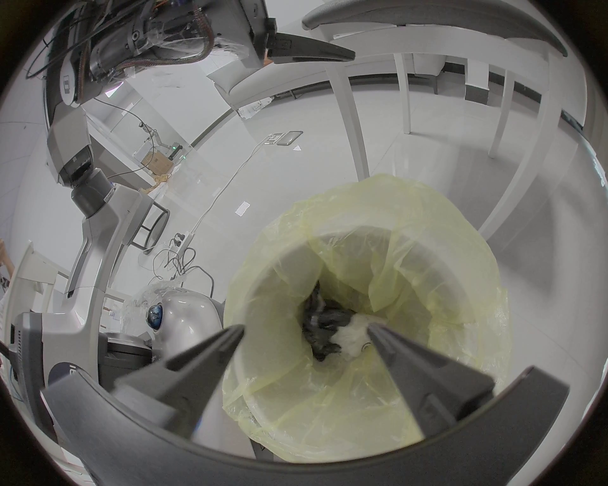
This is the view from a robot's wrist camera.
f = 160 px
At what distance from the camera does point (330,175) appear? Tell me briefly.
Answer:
22.3 in from the camera.
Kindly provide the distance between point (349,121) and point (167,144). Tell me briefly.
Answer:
Roughly 170.9 in in a straight line.
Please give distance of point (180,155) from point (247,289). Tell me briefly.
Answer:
About 169.6 in apart.
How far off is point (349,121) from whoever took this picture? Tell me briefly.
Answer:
Roughly 11.2 in.
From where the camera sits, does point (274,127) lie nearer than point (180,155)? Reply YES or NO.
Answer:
YES.
